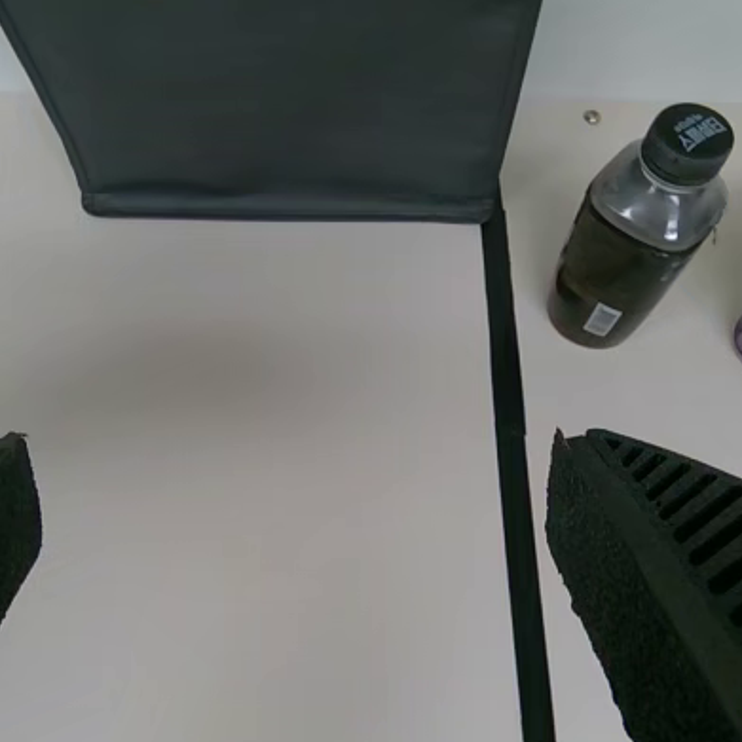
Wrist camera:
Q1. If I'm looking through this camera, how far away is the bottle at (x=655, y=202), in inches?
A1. 15 inches

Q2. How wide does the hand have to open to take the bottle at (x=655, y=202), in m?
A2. 0.07 metres

